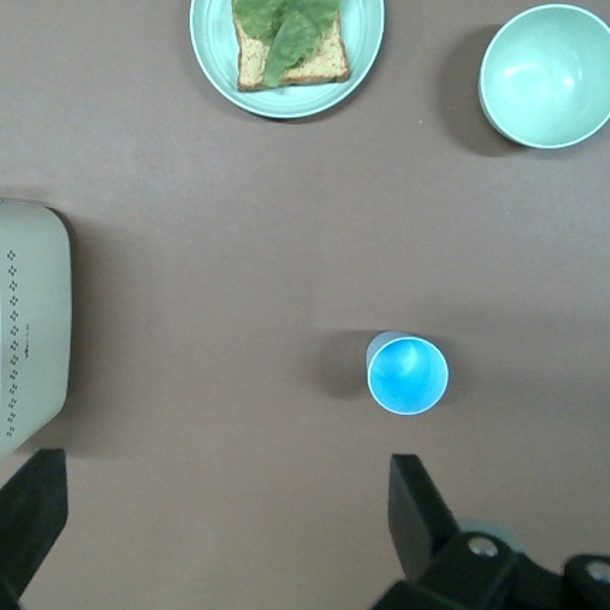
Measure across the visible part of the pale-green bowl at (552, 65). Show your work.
Real span ≈ 13.7 cm
Edge pixels: (551, 4), (551, 147)
Span in the image = 147 - 4 = 143 px
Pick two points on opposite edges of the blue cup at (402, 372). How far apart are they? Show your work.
Real span ≈ 8.1 cm
Edge pixels: (368, 372), (447, 372)
Span in the image = 447 - 368 = 79 px
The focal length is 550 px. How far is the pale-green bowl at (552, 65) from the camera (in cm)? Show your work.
Distance = focal length · real span / span in the image = 550 · 13.7 / 143 = 52.7 cm
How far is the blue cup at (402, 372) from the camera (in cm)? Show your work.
Distance = focal length · real span / span in the image = 550 · 8.1 / 79 = 56.4 cm
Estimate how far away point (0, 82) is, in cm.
60.5
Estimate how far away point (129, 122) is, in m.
0.602
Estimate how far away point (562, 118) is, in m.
0.559
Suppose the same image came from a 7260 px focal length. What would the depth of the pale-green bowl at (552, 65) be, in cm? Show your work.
Distance = focal length · real span / span in the image = 7260 · 13.7 / 143 = 695.5 cm
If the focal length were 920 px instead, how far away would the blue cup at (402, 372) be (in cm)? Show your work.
Distance = focal length · real span / span in the image = 920 · 8.1 / 79 = 94.3 cm
